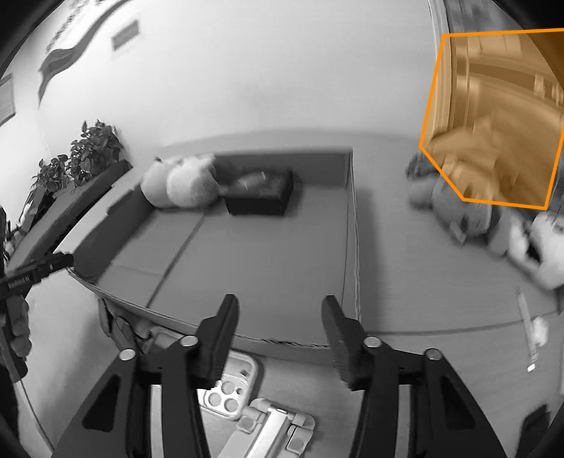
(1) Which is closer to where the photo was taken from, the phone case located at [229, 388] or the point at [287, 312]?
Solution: phone case located at [229, 388]
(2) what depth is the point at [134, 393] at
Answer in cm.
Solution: 4.6
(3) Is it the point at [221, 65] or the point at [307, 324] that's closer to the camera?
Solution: point at [307, 324]
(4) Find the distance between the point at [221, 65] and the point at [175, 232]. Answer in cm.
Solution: 74.6
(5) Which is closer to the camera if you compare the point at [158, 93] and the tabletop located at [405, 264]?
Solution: tabletop located at [405, 264]
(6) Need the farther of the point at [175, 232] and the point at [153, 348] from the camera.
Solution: point at [175, 232]
